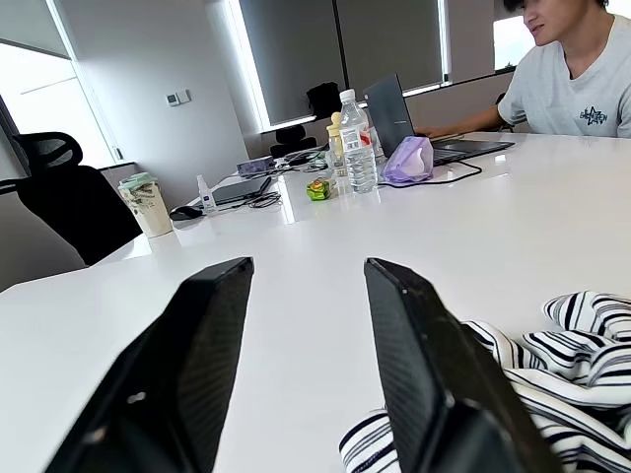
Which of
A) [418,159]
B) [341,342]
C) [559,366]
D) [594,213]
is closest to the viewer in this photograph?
[559,366]

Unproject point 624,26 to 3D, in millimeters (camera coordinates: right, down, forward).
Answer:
(724, -537, 669)

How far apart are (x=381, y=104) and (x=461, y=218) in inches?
23.97

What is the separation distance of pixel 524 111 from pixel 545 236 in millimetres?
898

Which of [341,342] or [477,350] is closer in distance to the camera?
[477,350]

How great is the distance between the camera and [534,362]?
0.627 feet

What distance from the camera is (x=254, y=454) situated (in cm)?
18.7

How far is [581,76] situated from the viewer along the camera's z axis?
756mm

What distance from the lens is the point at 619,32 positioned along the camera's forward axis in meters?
0.67

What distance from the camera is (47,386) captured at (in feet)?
0.97

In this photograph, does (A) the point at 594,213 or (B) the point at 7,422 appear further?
(A) the point at 594,213

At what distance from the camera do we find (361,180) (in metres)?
0.71

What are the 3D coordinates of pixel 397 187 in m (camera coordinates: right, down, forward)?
(0.184, -0.152, 0.685)

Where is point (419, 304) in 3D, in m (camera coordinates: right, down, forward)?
(0.023, 0.011, 0.067)

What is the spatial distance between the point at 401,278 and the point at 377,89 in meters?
0.98

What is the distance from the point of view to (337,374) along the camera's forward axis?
229 mm

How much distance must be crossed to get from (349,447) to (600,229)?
363 mm

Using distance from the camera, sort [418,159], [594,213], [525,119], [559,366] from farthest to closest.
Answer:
[525,119] > [418,159] > [594,213] > [559,366]

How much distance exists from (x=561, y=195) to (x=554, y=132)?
1.993 feet

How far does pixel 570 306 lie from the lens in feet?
0.74

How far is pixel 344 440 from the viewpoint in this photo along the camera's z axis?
178 millimetres

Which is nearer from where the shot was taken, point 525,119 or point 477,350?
point 477,350

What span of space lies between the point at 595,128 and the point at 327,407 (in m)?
0.99
